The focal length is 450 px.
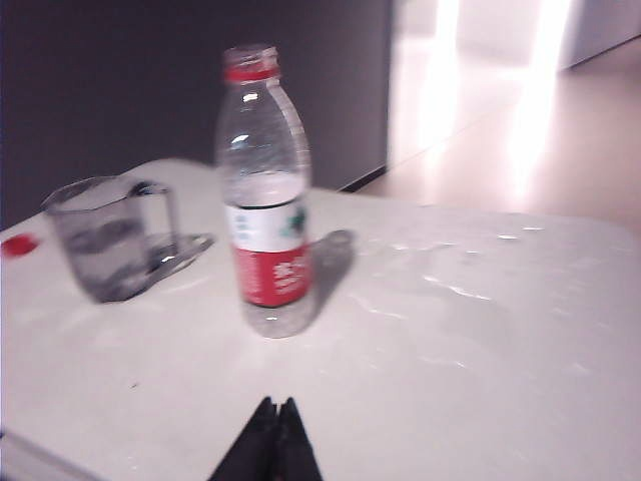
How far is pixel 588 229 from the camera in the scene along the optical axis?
21.03 inches

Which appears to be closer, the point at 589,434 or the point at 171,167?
the point at 589,434

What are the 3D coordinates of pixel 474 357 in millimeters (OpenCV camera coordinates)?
(119, 95, 367)

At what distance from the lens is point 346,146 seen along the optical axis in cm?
248.3

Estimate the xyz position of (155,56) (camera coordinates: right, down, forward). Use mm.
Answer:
(-525, -562, 1410)

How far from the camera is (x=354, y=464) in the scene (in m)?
0.290

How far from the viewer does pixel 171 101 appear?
59.10 inches

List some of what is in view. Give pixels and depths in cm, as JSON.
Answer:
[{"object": "mug", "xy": [105, 239], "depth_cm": 41.0}]

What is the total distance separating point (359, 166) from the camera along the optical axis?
8.696ft

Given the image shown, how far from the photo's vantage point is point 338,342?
1.276ft

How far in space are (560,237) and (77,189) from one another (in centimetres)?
51.3

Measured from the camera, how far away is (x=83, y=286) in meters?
0.442

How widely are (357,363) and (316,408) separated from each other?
0.054 meters

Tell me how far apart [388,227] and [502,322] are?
196mm

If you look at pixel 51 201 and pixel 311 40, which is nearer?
pixel 51 201

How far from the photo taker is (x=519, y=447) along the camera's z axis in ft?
0.971

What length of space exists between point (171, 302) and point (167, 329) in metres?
0.040

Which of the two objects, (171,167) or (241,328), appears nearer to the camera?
(241,328)
